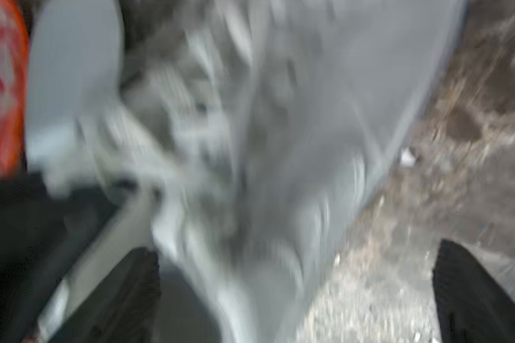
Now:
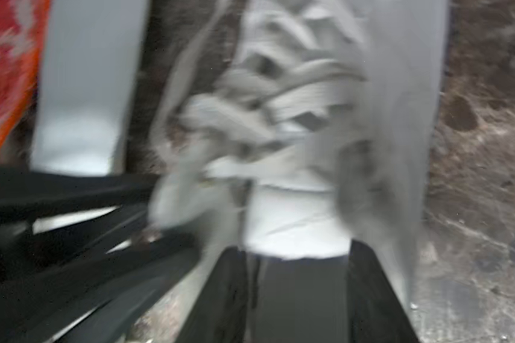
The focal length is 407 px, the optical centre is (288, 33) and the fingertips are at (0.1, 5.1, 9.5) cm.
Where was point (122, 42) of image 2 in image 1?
[100, 88]
